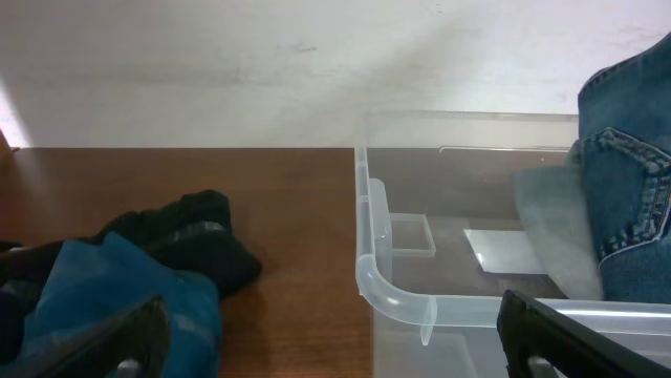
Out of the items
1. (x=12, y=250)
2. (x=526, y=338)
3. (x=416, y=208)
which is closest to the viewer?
(x=526, y=338)

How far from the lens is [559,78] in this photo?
0.578m

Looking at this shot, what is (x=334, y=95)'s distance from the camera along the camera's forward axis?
1.916 feet

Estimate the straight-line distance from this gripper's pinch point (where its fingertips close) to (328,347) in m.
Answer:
0.203

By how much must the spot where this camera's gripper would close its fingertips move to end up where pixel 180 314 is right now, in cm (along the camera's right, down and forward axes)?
(-10.5, 5.0, 13.3)

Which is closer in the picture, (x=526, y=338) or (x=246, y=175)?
(x=526, y=338)

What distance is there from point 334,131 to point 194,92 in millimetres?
249

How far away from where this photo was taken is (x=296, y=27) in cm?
53.2

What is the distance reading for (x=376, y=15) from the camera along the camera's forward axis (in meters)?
0.526

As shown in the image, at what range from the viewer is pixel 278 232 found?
408mm

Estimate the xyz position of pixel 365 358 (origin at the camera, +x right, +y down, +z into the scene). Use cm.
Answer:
(2.2, 13.2, 26.6)

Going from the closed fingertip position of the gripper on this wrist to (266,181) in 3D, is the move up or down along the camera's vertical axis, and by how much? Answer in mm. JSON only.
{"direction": "up", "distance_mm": 47}

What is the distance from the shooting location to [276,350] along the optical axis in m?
0.272

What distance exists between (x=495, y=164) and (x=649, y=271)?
0.566 feet

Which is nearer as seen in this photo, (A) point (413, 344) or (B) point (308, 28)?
(A) point (413, 344)

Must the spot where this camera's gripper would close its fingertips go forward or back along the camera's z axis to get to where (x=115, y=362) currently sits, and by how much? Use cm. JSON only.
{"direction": "back", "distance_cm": 2.2}

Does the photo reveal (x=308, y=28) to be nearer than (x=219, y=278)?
No

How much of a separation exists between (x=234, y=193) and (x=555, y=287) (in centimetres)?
40.0

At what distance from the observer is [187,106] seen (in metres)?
0.588

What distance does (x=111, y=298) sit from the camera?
23.2 cm

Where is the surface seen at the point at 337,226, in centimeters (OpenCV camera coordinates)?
(0.0, 4.4, 41.9)

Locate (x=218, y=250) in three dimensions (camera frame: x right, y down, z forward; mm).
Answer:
(-115, 58, 329)

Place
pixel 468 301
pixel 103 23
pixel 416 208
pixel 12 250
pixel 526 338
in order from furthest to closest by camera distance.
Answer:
pixel 103 23
pixel 416 208
pixel 12 250
pixel 468 301
pixel 526 338

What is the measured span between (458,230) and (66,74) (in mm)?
658

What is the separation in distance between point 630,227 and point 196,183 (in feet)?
1.657

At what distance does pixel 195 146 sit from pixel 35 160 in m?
0.259

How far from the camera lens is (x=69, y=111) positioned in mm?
588
